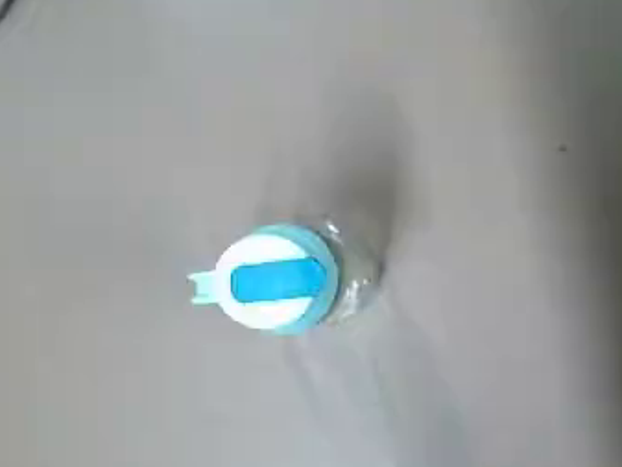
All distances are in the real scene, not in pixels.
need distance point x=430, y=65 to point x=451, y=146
approx. 6.6cm
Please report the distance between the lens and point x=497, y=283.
approx. 56.7cm
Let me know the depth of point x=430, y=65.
approx. 58.3cm
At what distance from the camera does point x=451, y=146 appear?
approx. 57.8cm
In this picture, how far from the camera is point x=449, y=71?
approx. 58.0cm
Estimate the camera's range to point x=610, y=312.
approx. 54.8cm
